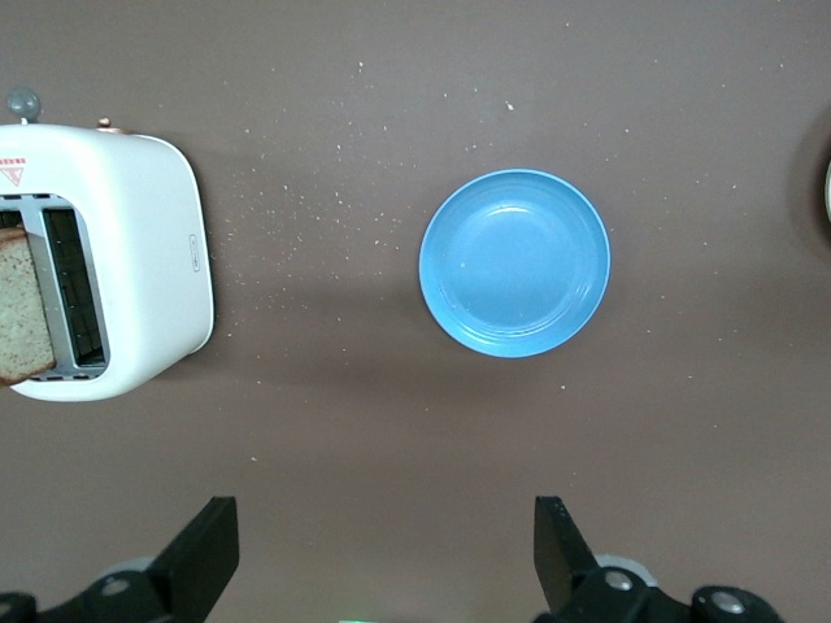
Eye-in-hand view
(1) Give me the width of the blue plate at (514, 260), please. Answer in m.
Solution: 0.197m
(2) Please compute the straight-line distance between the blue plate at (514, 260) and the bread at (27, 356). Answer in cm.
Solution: 44.1cm
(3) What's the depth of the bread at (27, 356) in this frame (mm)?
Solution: 383mm
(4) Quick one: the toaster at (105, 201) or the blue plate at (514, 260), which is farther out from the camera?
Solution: the blue plate
